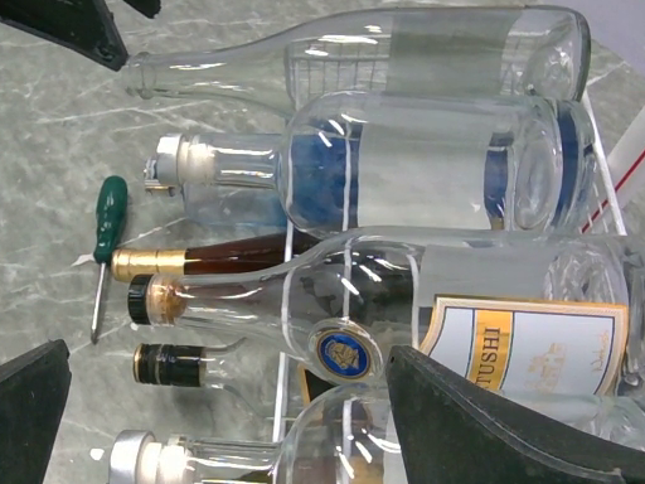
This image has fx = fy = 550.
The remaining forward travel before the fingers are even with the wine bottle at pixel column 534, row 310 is 0.06 m.
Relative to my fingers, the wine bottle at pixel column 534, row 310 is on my right.
